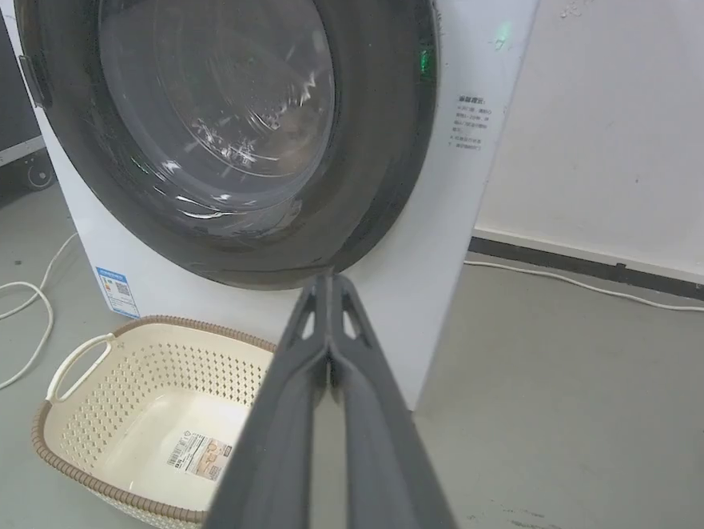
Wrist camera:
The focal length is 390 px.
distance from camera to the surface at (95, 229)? 60.7 centimeters.
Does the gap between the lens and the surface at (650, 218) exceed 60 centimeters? Yes.
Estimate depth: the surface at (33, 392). 61.2 centimeters.
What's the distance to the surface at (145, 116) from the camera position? 49.2 centimeters.
